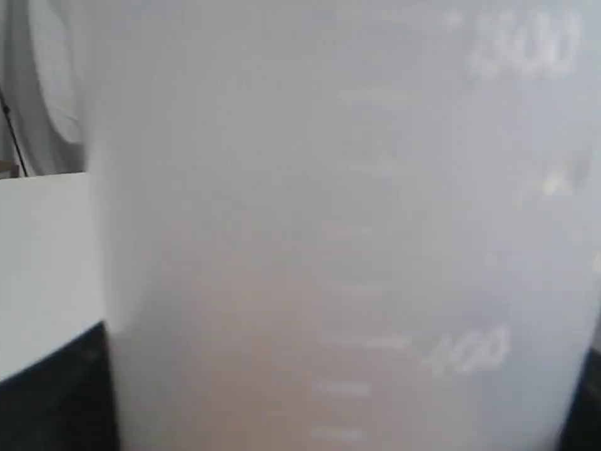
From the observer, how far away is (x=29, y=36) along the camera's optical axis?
2611mm

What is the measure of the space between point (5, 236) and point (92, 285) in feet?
0.536

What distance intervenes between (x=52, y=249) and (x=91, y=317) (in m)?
0.169

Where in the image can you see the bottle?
(360, 219)

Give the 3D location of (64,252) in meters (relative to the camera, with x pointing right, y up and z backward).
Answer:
(-0.296, -0.033, -0.740)

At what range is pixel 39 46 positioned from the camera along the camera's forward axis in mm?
2582

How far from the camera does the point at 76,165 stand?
101.17 inches

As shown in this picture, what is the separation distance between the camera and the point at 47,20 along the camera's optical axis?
2525 millimetres

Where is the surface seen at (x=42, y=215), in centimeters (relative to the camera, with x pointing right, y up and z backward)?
(-36.2, 1.5, -82.6)

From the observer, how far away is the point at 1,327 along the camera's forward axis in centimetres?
57.7

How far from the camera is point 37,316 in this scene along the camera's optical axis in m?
0.605

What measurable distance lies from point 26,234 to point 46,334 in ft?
0.780

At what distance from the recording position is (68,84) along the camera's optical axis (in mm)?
2514

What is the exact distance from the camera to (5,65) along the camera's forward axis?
2.796m
